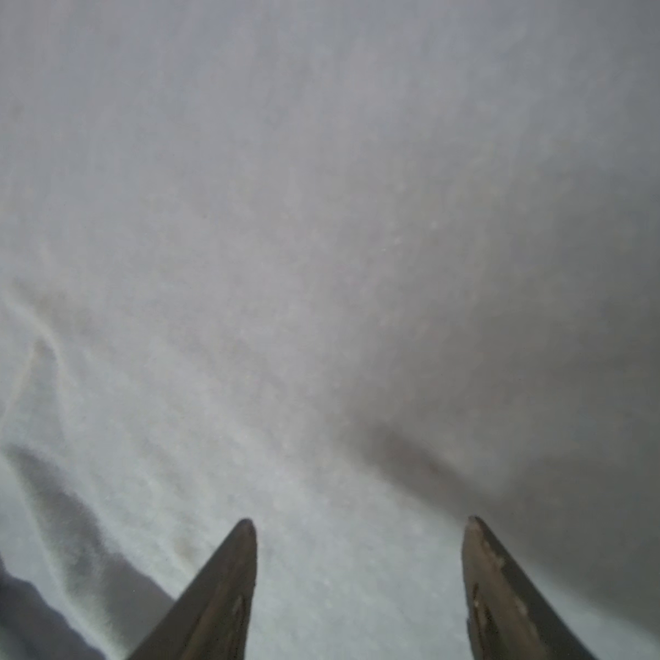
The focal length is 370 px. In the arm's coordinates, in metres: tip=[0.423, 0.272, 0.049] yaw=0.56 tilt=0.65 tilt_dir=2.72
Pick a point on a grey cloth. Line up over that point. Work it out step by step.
Grey cloth: pixel (351, 271)
Where the gripper would land: (388, 499)
Gap right in the image: about -0.011 m
Gap up in the image: about 0.069 m
Image right, in the arm's axes = (cos(yaw), sin(yaw)) = (cos(0.56), sin(0.56)) = (0.847, 0.531)
Image up, in the arm's axes = (-sin(yaw), cos(yaw)) = (-0.531, 0.847)
Move = gap right * image right + gap up * image up = -0.011 * (0.847, 0.531) + 0.069 * (-0.531, 0.847) = (-0.046, 0.053) m
Target = tip + move = (0.423, 0.272) + (-0.046, 0.053) = (0.377, 0.325) m
Length of the move = sqrt((-0.046)^2 + 0.053^2) = 0.070 m
Already lined up (within 0.02 m)? 0.070 >= 0.02, so no
